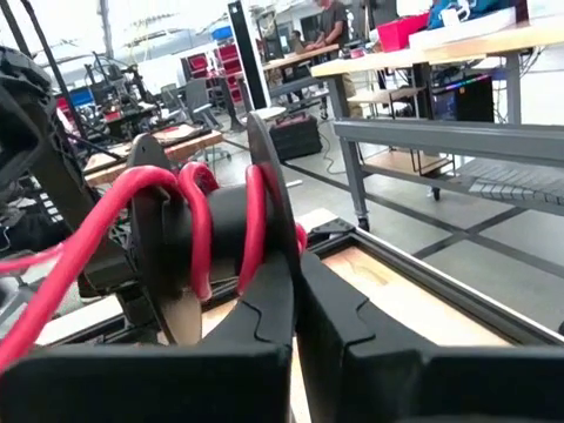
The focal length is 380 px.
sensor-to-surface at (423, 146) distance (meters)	1.55
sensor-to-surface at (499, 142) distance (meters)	1.24
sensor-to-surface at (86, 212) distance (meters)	0.46
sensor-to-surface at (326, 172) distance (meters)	3.55
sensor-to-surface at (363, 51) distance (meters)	1.72
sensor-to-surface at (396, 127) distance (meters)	1.65
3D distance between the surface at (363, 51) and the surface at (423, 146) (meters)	0.52
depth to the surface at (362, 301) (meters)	0.08
